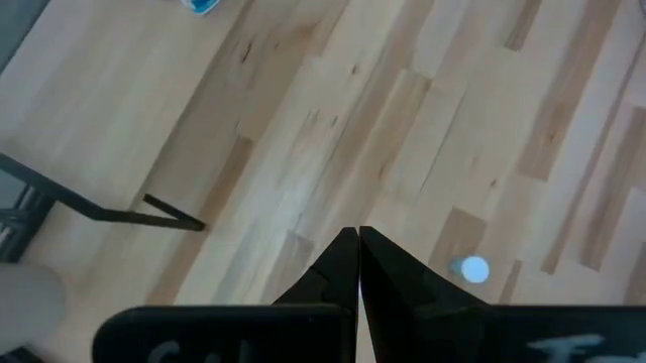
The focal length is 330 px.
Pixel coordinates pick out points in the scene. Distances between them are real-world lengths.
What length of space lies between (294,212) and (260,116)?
0.467ft

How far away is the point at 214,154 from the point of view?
0.449 m

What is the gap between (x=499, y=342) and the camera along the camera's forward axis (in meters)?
0.036

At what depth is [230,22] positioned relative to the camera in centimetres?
31.2

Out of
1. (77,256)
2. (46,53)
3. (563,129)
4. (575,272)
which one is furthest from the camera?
(77,256)

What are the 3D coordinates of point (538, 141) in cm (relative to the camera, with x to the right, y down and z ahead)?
(26.9, -5.6, 41.1)

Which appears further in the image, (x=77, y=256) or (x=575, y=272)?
(x=77, y=256)

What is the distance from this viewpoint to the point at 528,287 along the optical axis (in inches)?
15.01

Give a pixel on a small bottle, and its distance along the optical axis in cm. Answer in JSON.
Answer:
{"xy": [472, 269], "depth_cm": 33.3}

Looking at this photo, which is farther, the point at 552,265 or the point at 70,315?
the point at 70,315

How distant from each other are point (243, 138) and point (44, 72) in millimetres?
215

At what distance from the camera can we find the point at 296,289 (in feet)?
0.213

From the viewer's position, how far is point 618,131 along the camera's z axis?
0.404 m

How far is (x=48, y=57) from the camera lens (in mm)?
324

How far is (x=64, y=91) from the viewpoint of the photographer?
31.6 cm

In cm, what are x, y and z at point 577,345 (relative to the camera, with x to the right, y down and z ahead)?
(2.8, 1.8, 3.6)

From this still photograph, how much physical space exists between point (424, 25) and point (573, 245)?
1.122 ft

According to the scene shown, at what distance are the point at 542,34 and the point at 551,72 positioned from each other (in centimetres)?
5.5
